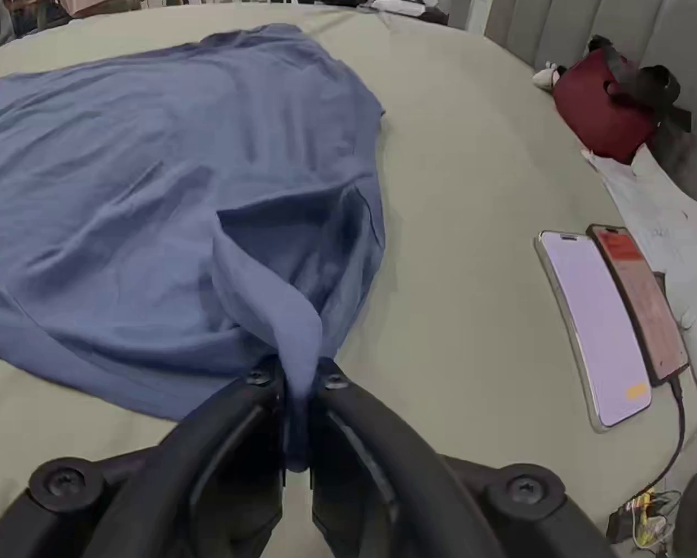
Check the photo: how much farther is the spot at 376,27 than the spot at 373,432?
19.7 in

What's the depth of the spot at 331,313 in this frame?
6.2 in

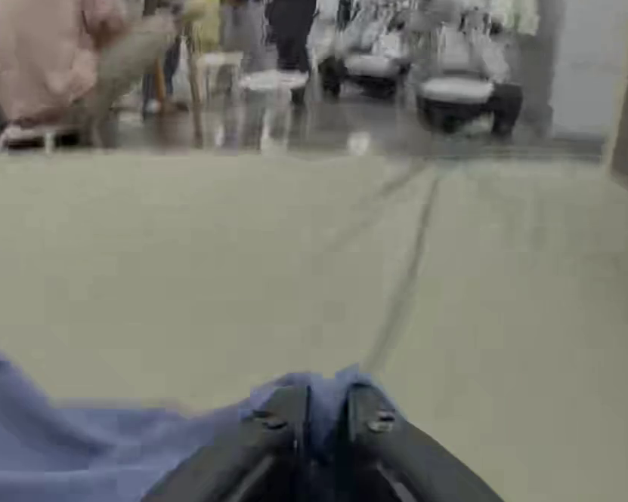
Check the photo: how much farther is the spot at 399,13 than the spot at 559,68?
35.3 in

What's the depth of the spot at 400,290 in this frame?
19.7 in

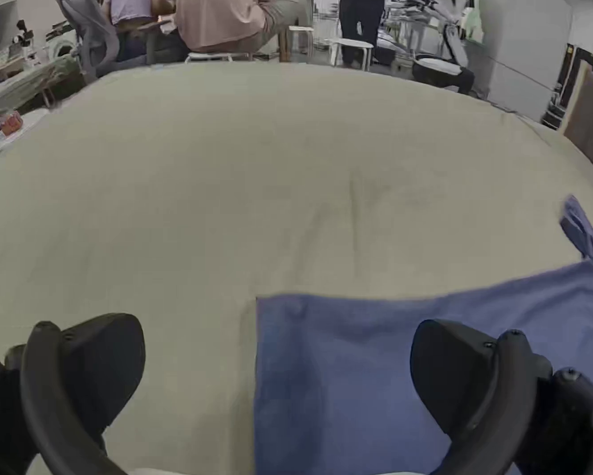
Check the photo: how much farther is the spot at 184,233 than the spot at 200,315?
1.8 in

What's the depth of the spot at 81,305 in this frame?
6.1 in

